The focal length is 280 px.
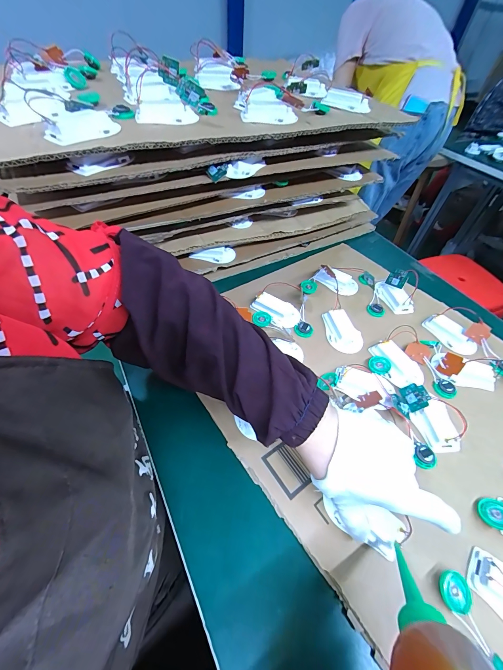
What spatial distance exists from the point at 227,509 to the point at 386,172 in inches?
42.99

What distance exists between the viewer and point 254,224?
52.0 cm

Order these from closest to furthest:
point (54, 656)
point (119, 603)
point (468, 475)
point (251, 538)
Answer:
point (54, 656) < point (119, 603) < point (251, 538) < point (468, 475)

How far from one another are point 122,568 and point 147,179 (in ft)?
1.265

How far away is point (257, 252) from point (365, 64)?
893 mm

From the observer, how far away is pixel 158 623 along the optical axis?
0.314 metres

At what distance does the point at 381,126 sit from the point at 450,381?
15.17 inches

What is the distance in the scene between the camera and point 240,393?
0.776 feet

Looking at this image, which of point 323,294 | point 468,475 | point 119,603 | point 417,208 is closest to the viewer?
point 119,603

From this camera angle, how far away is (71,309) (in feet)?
0.664

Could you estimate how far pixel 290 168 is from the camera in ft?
1.379

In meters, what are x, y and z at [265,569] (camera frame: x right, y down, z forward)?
(0.013, 0.216, 0.256)

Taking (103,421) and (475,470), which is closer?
(103,421)

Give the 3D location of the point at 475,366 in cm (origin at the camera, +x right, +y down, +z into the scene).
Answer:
(30.4, 4.2, 37.8)

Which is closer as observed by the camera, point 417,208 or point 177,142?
point 177,142

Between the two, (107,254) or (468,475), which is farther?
(468,475)

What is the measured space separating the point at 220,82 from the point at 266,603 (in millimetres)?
704

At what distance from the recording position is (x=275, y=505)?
285 mm

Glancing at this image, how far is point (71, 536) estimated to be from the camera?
0.495 ft

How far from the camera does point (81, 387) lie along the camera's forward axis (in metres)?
0.198

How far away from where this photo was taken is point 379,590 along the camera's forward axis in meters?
0.244

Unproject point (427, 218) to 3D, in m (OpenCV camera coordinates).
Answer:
(0.859, -0.571, 1.358)

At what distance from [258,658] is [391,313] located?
1.455 feet
